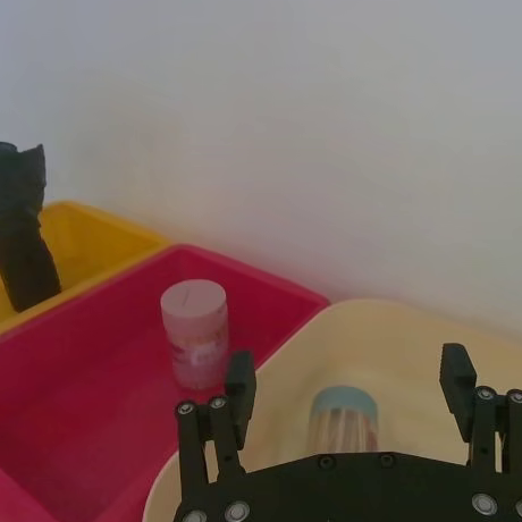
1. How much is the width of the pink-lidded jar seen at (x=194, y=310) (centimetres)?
4.3 centimetres
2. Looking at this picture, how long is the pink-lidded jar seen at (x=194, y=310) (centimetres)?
8.9 centimetres
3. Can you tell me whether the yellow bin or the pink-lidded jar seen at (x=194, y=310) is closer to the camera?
the pink-lidded jar
